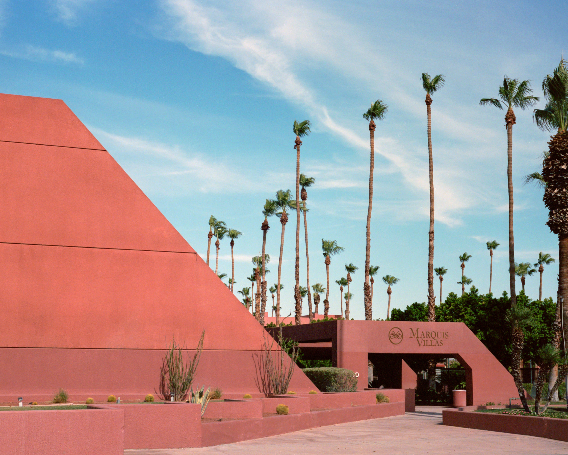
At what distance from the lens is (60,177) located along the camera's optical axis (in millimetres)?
15578

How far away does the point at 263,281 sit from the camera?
186 ft

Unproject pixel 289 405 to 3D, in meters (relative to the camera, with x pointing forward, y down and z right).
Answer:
(15.61, 4.78, 0.14)

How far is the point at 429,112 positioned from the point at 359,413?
2492cm

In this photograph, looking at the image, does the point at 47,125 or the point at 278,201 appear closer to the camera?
the point at 47,125

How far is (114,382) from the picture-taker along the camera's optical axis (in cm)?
1505

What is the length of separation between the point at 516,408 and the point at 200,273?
11321 mm

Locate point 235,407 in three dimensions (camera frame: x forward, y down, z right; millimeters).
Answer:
(13742, 4261, -1151)

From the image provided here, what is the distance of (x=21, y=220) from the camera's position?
15.1m

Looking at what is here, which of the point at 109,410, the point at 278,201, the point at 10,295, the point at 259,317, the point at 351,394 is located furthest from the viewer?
the point at 259,317

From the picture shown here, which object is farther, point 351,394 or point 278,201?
point 278,201

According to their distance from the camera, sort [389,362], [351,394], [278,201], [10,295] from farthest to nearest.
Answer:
1. [278,201]
2. [389,362]
3. [351,394]
4. [10,295]

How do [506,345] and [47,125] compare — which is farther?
[506,345]

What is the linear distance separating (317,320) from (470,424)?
47817 millimetres

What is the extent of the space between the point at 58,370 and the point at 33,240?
3.38 metres

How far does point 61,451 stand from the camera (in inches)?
361

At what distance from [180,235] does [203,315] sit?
91.7 inches

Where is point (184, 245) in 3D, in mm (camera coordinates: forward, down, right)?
(16219, 504, -2771)

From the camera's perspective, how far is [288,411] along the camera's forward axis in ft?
50.6

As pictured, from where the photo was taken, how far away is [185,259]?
16.1 metres

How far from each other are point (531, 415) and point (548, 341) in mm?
22439

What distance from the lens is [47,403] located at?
552 inches

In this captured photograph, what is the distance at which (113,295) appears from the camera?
50.5 ft
